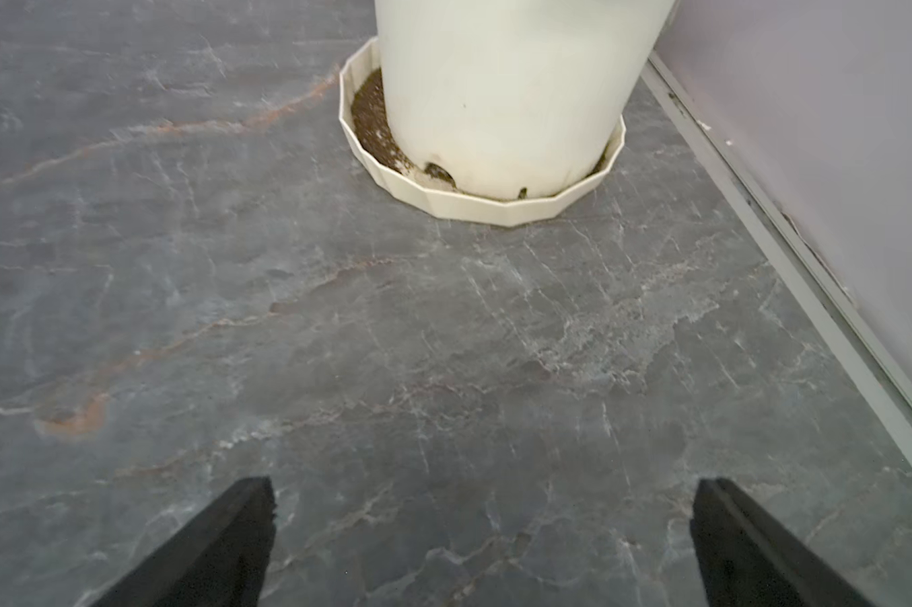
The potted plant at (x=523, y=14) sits 14 cm from the gripper's fingertips.
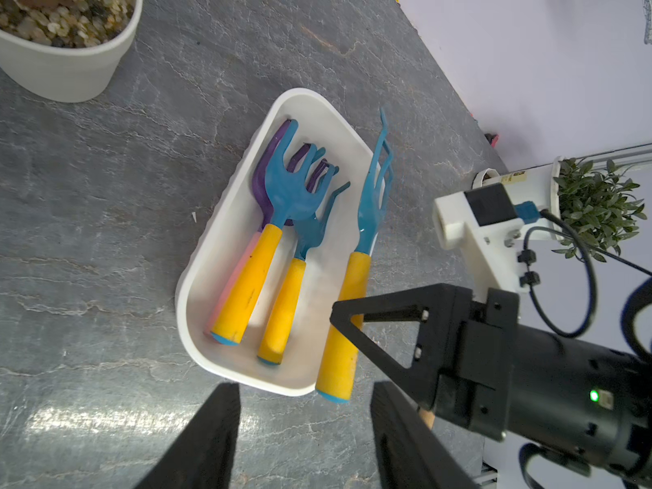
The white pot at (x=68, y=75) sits 20 cm from the gripper's fingertips.
